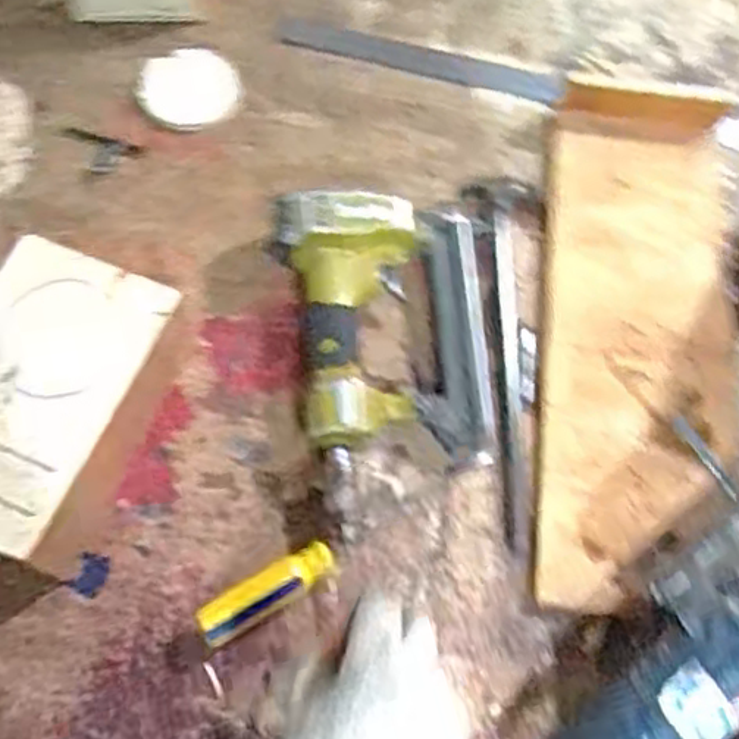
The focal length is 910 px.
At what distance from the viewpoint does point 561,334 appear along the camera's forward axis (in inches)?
27.09

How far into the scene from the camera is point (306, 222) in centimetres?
66.9

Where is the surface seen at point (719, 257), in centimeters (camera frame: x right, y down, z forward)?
(27.4, -8.8, 69.9)

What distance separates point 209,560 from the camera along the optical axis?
2.119ft

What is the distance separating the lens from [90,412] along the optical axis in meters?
0.594

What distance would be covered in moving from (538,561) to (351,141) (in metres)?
0.373

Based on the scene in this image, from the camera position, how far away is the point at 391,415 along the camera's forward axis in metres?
0.651

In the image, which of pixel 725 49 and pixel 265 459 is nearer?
pixel 265 459

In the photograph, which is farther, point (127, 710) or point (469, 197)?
point (469, 197)

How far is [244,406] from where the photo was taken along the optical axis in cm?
68.2

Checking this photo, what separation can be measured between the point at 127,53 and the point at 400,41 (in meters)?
0.244

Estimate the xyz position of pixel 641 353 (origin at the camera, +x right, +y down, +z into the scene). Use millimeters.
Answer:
(205, -12, 680)

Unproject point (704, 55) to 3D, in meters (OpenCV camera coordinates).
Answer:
(0.295, -0.277, 0.772)

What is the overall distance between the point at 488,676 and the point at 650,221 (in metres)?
0.359

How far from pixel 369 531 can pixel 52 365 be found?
0.240 m

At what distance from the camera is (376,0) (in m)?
0.806

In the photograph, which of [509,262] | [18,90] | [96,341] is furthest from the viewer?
[18,90]

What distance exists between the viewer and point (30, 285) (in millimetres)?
626

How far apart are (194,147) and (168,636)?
39.0cm

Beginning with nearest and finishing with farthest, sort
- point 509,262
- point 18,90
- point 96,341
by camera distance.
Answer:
point 96,341 → point 509,262 → point 18,90

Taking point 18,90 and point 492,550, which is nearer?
point 492,550

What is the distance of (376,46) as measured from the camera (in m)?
0.796

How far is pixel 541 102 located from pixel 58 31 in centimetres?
43.9
